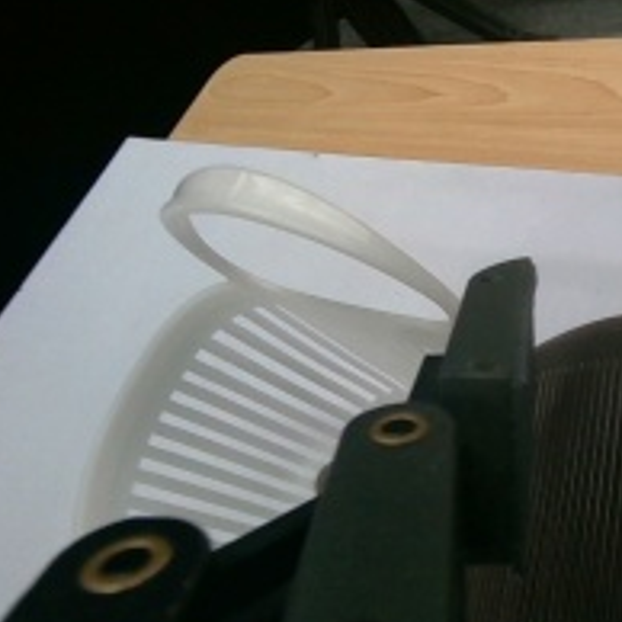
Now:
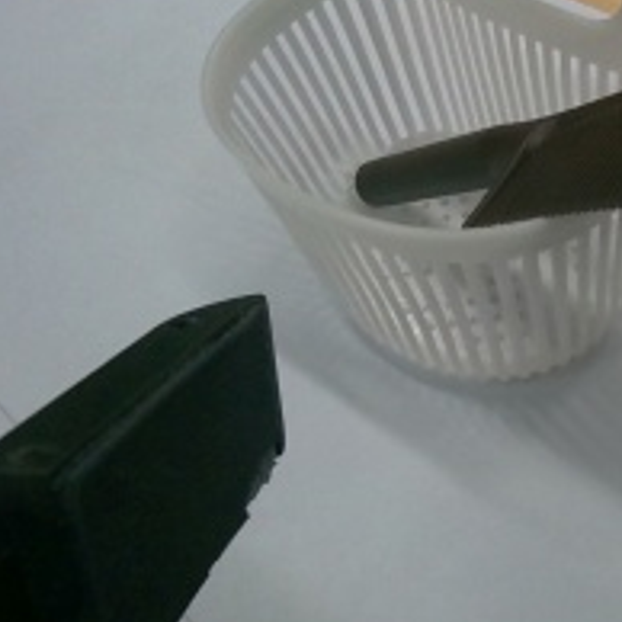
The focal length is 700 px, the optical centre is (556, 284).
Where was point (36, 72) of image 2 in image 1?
[39, 438]
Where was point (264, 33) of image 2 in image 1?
[144, 425]
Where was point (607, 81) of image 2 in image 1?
hidden
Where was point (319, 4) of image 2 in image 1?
[192, 362]
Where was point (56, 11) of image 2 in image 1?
[45, 364]
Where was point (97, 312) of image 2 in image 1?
out of view
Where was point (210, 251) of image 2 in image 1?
hidden
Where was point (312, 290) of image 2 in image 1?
out of view
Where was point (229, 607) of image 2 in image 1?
out of view
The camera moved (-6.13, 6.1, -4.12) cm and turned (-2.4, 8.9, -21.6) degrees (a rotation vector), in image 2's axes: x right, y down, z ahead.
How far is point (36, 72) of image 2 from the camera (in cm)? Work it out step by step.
In image 1: (39, 438)
Lens distortion: small
Without the rotation = (39, 438) rotated by (2.4, -8.9, 21.6) degrees = (-168, 177)
Shift in x = -168 − 36 = -204 px
Pixels from centre = -168 − 556 = -724 px
Depth = (focal length × move right − pixels from centre × move ahead) ÷ shift = (700 × (-6.13) − (-724) × (-4.12)) ÷ (-204) = (-4291 − 2982.88) ÷ (-204) = -7273.88 ÷ (-204) = 35.7 cm
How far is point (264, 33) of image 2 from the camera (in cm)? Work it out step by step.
In image 1: (144, 425)
Lens distortion: small
Without the rotation = (144, 425) rotated by (2.4, -8.9, 21.6) degrees = (-36, 209)
Shift in x = -36 − 264 = -300 px
Pixels from centre = -36 − 556 = -592 px
Depth = (focal length × move right − pixels from centre × move ahead) ÷ shift = (700 × (-6.13) − (-592) × (-4.12)) ÷ (-300) = (-4291 − 2439.04) ÷ (-300) = -6730.04 ÷ (-300) = 22.4 cm
